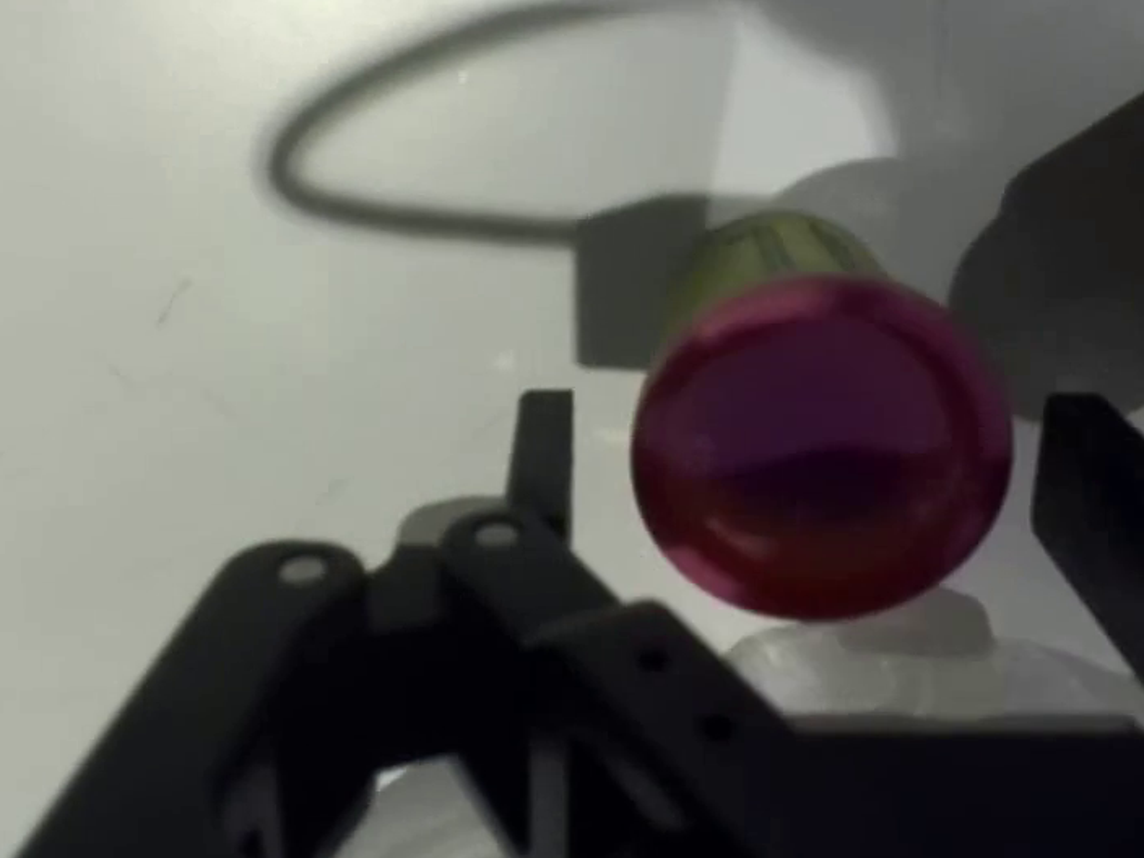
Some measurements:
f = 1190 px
Q: would the magenta lid @ column 823, row 433 be more than 10 centimeters across
Options: No | Yes
A: No
Q: For this image, determine the depth of the magenta lid @ column 823, row 433.
Options: 26.9 centimeters | 16.3 centimeters
A: 16.3 centimeters
